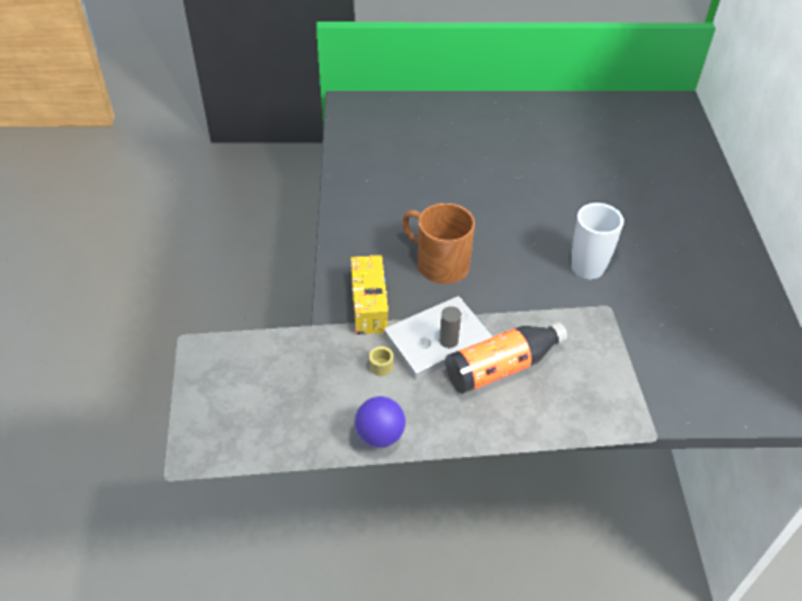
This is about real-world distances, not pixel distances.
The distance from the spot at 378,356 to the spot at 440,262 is 0.180 meters.
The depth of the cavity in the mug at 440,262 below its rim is 0.089 meters.
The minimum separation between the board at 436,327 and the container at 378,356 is 0.013 meters.
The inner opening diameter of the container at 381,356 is 0.027 meters.
